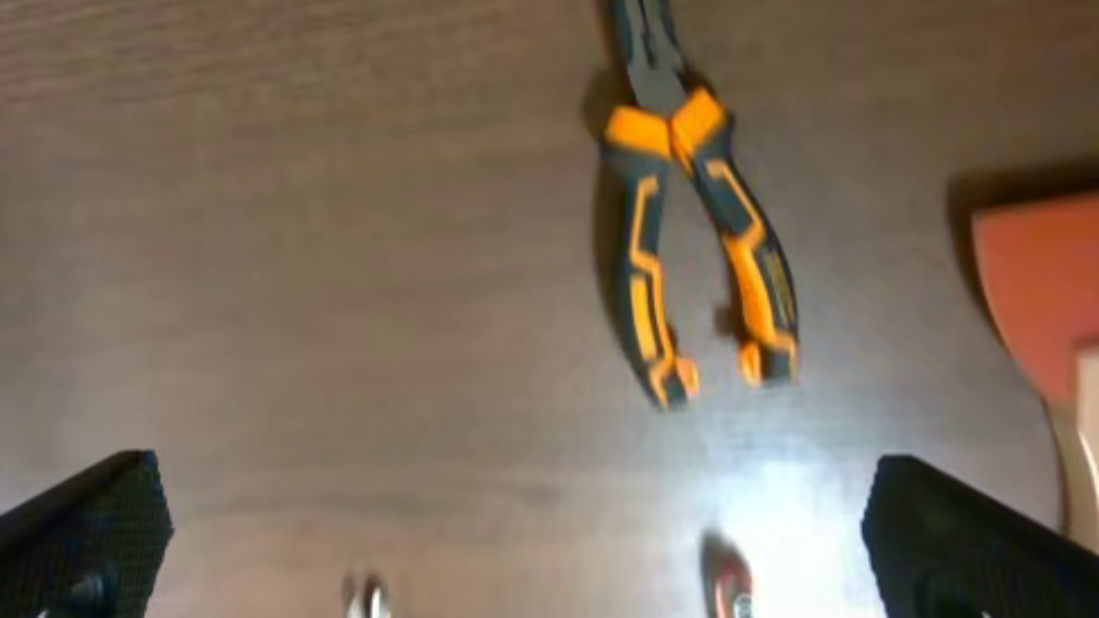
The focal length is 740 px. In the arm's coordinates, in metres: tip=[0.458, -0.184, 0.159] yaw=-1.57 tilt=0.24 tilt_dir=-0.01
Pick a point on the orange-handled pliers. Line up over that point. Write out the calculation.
Orange-handled pliers: pixel (673, 131)
Going straight down, the gripper lands at: (509, 229)
Offset right in the image ≈ 0.052 m
Offset up in the image ≈ 0.036 m
Image right, in the arm's axes = (cos(yaw), sin(yaw)) = (cos(-1.57), sin(-1.57)) = (0.001, -1.000)
Image up, in the arm's axes = (-sin(yaw), cos(yaw)) = (1.000, 0.001)
Move = offset right × image right + offset up × image up = 0.052 × (0.001, -1.000) + 0.036 × (1.000, 0.001) = (0.036, -0.052) m
New position = tip + move = (0.458, -0.184) + (0.036, -0.052) = (0.494, -0.236) m
Length of the move = √(0.036² + (-0.052)²) = 0.063 m
Already lined up (within 0.02 m)? 0.063 ≥ 0.02, so no
